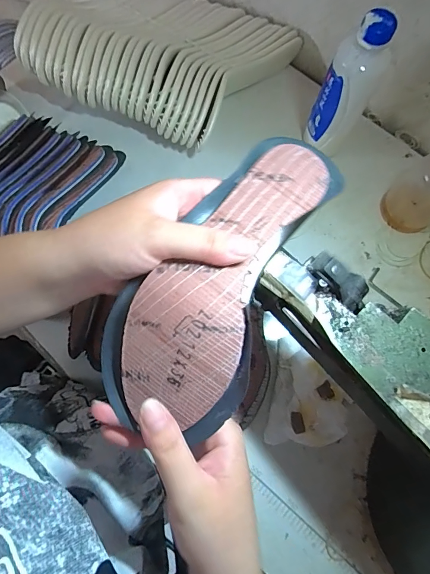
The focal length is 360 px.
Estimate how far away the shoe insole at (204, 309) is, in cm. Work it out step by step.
Edges: (276, 137), (136, 430)
Actual size ≈ 22.0 cm
Size in pixels = √((276 - 136)² + (430 - 137)²) = 325 px
Depth = focal length × actual size / size in pixels = 360 × 22.0 / 325 = 24.4 cm
